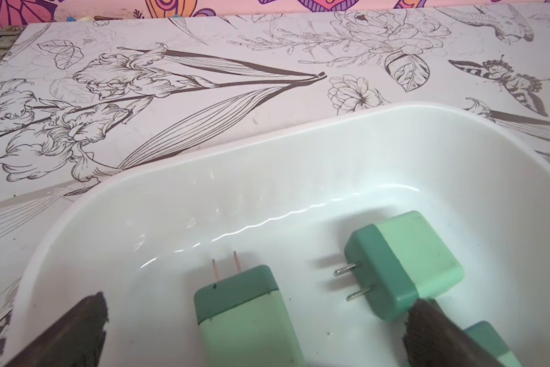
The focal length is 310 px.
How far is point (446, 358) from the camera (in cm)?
8.2
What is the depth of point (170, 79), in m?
0.311
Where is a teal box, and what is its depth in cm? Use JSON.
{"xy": [245, 326], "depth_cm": 14.2}
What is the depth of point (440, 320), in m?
0.085
